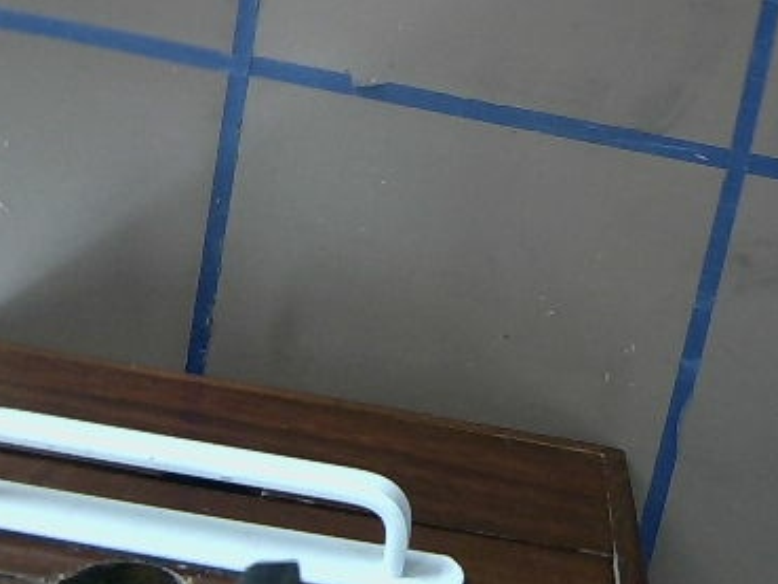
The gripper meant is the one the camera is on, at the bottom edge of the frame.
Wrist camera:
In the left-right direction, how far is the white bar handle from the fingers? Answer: Left by 0.170 meters.
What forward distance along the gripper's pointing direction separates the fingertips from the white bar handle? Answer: 0.174 meters.
